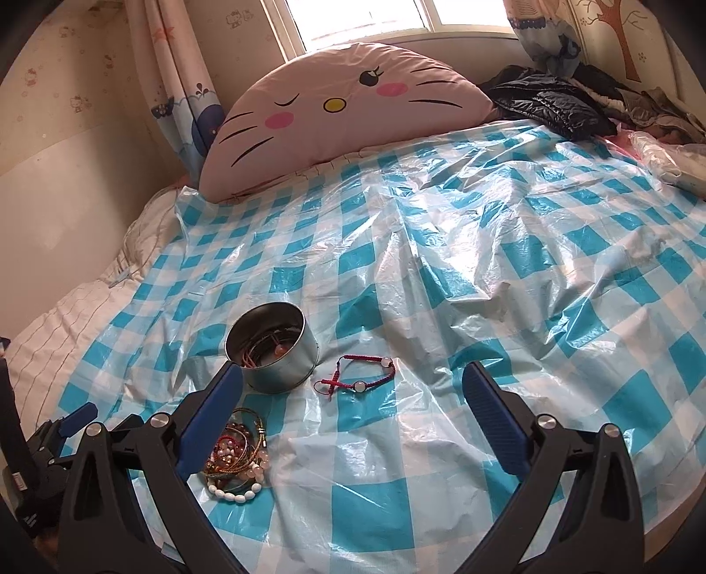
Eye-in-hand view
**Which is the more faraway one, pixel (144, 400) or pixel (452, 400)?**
pixel (144, 400)

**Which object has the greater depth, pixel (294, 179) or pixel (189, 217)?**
pixel (294, 179)

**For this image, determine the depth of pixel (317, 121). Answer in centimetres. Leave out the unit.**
76.7

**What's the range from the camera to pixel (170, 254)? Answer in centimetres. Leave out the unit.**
62.0

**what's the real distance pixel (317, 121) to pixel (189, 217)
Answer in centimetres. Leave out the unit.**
51.6

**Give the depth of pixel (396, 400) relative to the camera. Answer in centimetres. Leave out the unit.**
22.1

